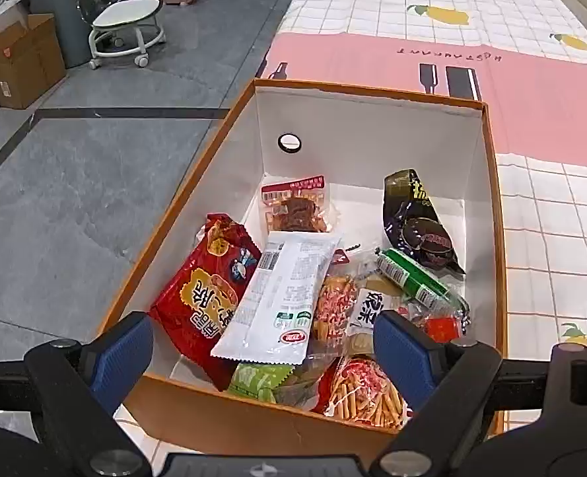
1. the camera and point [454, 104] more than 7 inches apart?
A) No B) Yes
B) Yes
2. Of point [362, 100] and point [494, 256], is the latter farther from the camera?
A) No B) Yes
A) No
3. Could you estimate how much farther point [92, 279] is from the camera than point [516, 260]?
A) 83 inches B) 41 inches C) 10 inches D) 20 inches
D) 20 inches
